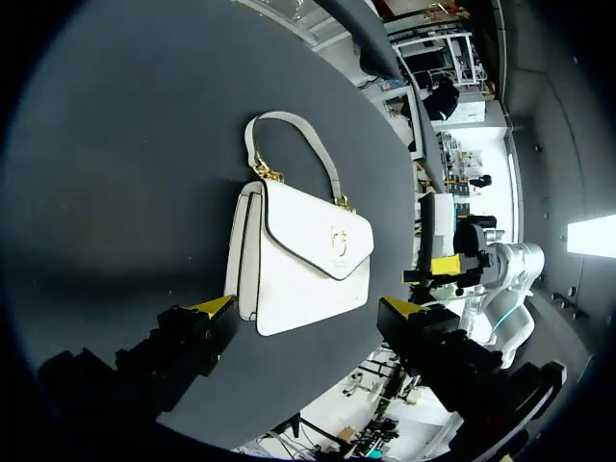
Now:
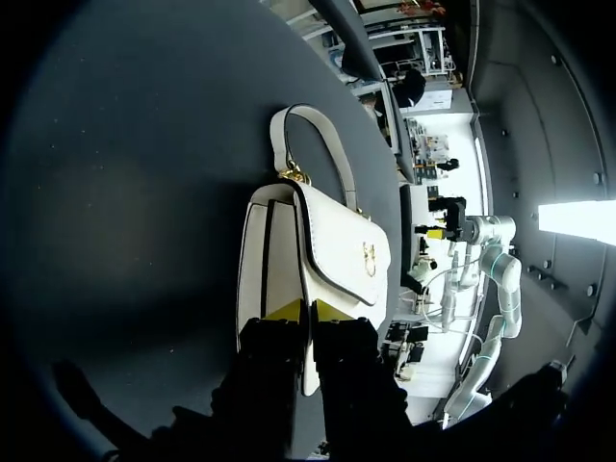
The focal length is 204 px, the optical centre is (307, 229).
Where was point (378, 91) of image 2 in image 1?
[404, 96]
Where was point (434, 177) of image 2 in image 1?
[467, 194]
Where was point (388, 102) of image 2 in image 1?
[413, 106]
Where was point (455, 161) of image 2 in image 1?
[488, 177]
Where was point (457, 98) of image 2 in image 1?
[491, 111]
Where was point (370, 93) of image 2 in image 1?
[396, 98]
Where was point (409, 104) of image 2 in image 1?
[442, 116]
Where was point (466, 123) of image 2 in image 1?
[500, 138]
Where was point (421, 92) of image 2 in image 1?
[454, 104]
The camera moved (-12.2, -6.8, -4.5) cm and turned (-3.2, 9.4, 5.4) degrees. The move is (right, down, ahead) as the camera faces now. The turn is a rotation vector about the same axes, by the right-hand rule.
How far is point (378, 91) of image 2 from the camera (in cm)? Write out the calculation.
Same point in image 1: (404, 96)
Lens distortion: too large to triangulate
Depth ≈ 136.4 cm
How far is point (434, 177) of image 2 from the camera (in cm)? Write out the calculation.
Same point in image 1: (467, 194)
Lens distortion: too large to triangulate
Depth ≈ 368.4 cm
